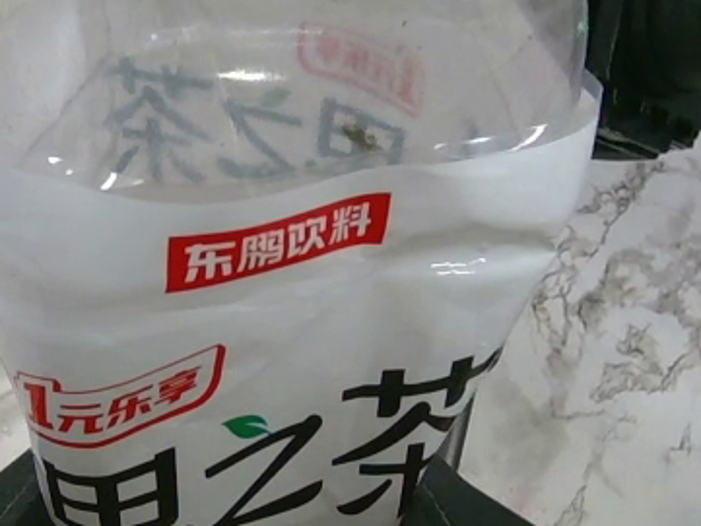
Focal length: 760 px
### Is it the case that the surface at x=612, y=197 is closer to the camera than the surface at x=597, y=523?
No.

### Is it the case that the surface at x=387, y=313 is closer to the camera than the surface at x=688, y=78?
Yes.

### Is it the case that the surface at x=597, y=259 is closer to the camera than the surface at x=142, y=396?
No.

